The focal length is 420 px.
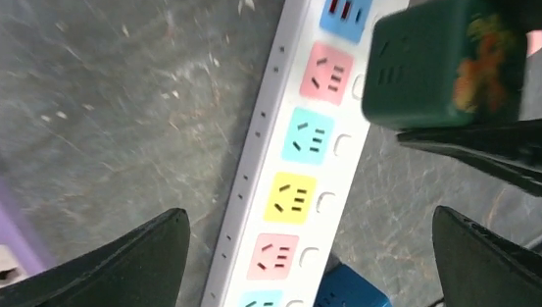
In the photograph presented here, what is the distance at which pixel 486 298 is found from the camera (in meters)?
0.097

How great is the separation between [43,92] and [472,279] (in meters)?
0.218

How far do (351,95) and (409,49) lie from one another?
94 mm

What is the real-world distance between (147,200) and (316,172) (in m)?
0.108

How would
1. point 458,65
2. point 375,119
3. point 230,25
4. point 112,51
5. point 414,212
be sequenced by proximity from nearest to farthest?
point 458,65 → point 375,119 → point 112,51 → point 230,25 → point 414,212

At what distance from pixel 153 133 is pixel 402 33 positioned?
0.152 metres

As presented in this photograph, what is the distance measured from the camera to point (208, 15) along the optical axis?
0.256 m

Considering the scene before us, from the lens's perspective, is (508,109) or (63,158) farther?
(63,158)

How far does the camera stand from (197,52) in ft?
0.847

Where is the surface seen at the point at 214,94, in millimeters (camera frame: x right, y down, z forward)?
(-34, -36, 269)

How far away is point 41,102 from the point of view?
0.750 feet

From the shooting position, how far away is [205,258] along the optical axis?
297mm

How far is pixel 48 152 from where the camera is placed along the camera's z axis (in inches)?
9.29

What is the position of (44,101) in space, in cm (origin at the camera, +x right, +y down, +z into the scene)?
(-11.5, -2.6, 22.9)

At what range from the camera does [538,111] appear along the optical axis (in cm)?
44.7

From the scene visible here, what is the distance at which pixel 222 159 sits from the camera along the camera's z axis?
28.3 centimetres

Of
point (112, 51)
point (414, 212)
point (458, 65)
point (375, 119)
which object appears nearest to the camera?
point (458, 65)

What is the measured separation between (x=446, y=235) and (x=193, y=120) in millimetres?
180

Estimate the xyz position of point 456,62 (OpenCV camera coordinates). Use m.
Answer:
(0.076, -0.037, 0.166)

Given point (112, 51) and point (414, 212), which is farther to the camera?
point (414, 212)

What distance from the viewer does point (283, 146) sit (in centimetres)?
26.7

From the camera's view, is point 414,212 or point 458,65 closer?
point 458,65

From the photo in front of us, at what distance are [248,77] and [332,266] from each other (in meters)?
0.178
